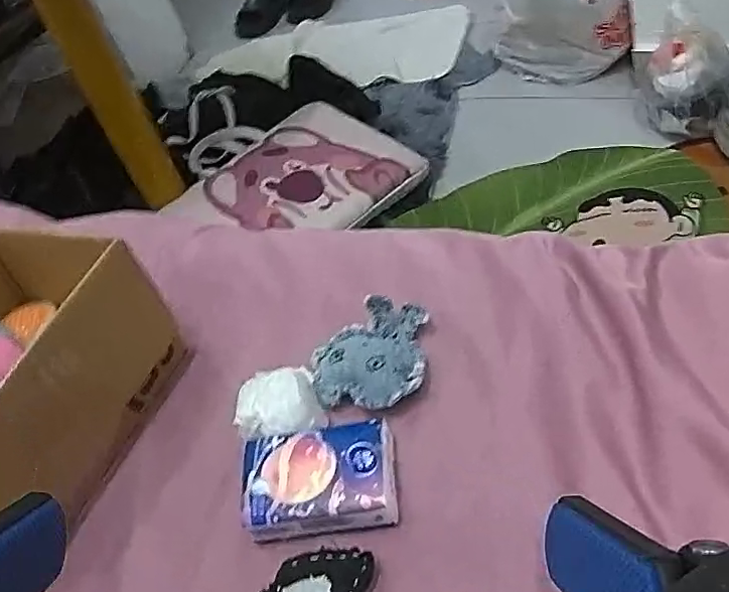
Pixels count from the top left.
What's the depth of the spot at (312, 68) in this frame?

140.0 centimetres

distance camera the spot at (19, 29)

132.9 centimetres

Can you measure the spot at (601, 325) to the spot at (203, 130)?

108.6 centimetres

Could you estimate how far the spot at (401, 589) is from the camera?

31.3 centimetres

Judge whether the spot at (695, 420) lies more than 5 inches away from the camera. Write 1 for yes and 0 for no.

1

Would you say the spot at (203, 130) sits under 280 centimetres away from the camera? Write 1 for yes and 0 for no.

1

